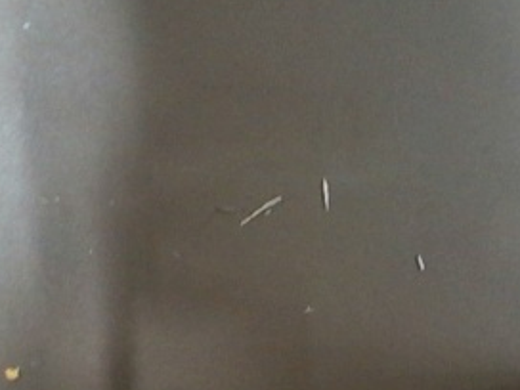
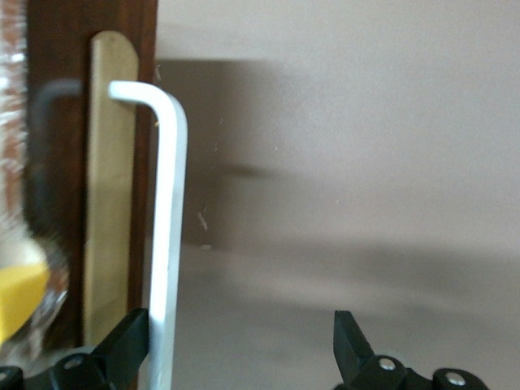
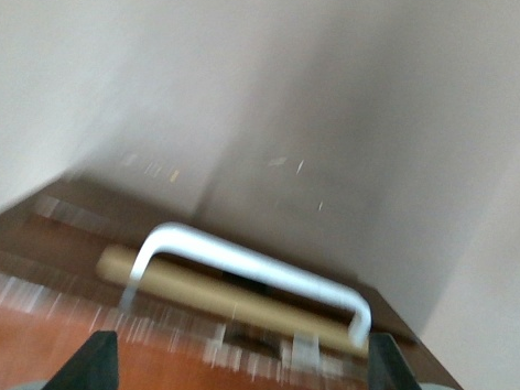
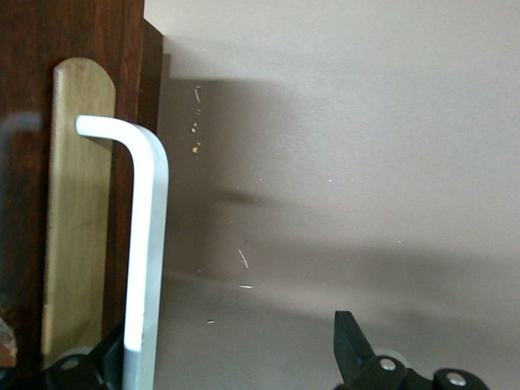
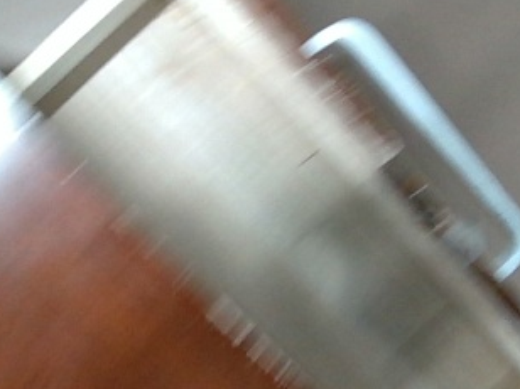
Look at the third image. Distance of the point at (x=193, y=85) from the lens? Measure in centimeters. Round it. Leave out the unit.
40
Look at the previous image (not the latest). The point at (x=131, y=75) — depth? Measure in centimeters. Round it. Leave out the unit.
15
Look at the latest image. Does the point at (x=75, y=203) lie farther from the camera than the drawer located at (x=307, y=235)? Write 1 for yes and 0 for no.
0
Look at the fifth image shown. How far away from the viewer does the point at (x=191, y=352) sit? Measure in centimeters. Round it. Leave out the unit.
28
